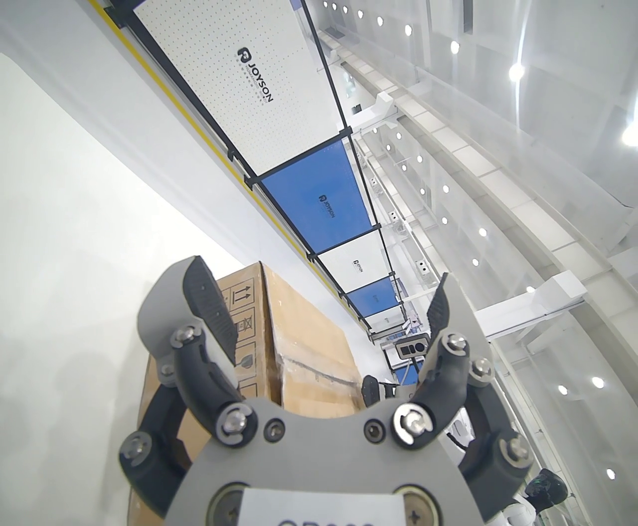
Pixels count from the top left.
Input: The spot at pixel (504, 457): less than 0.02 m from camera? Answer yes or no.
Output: No.
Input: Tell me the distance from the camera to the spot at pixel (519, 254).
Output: 5.33 m.
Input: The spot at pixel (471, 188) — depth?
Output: 5.99 m.
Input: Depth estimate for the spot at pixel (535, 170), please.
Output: 4.63 m.
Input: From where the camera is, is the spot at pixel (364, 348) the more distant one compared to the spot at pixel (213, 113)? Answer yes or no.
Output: Yes.
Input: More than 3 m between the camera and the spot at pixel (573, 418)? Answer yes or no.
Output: Yes.
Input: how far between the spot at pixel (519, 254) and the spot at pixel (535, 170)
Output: 1.86 m.
